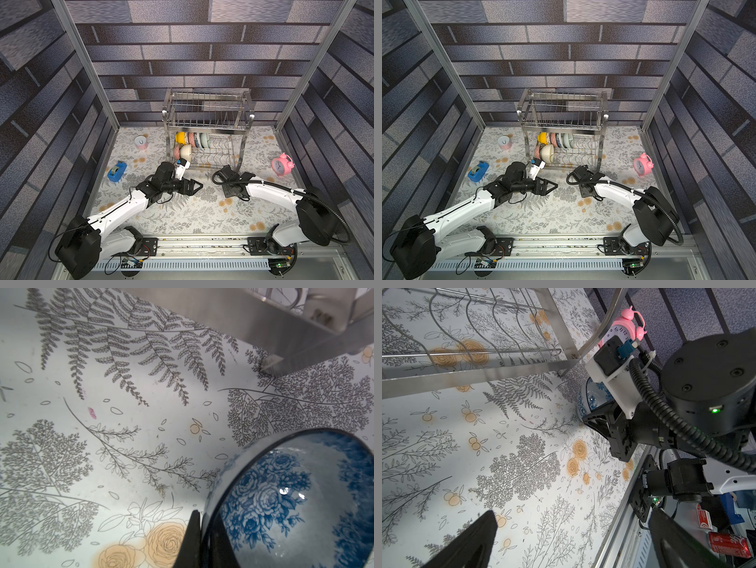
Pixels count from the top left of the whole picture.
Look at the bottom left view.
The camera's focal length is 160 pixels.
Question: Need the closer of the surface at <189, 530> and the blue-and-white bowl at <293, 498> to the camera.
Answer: the surface at <189, 530>

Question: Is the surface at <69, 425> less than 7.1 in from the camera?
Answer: yes

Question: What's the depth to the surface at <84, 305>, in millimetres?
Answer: about 112 mm

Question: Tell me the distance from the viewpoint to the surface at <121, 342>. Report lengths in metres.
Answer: about 0.116 m

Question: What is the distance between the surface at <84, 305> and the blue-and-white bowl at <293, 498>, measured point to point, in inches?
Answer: about 7.9 in

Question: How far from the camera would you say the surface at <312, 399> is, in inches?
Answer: about 5.2 in

